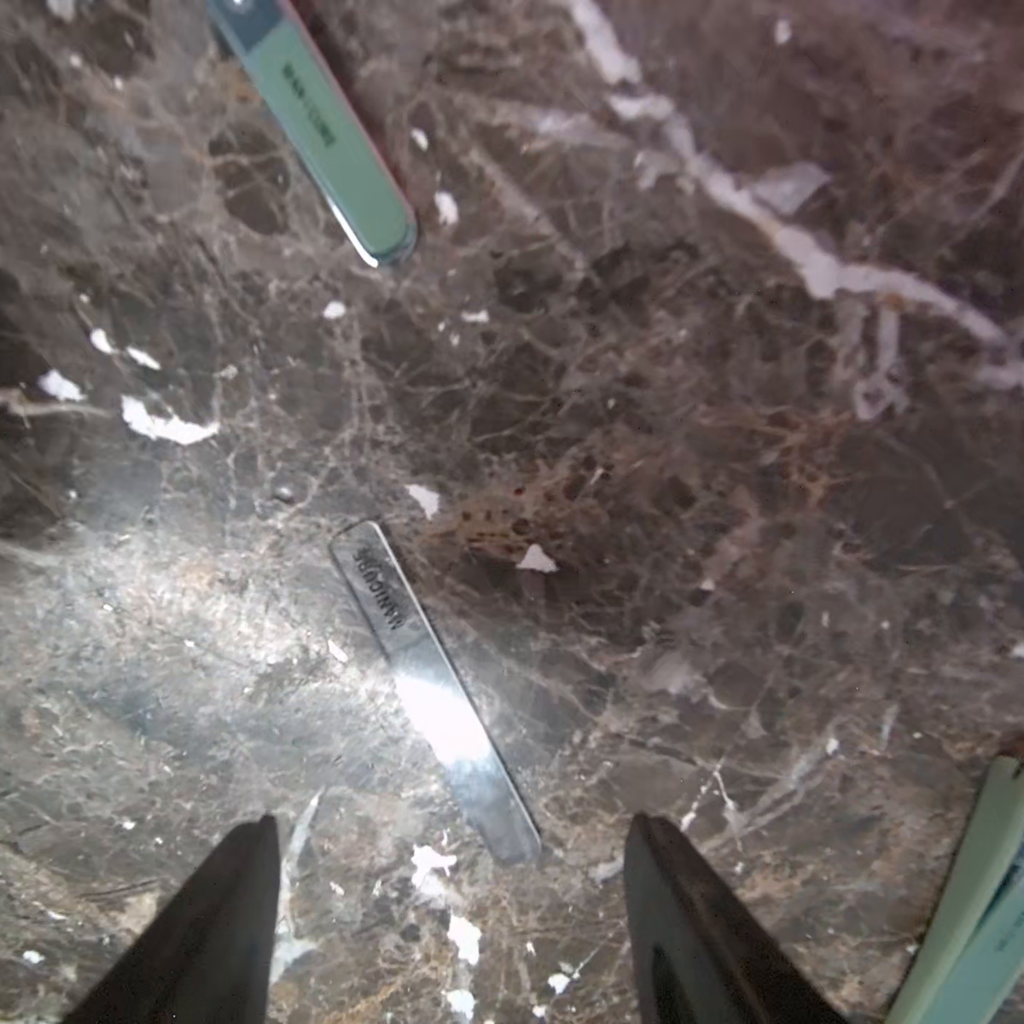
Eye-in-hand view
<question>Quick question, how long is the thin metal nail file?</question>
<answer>approximately 3.6 inches</answer>
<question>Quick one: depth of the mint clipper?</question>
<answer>approximately 4.2 inches</answer>
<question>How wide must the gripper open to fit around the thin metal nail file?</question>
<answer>approximately 0.6 inches</answer>
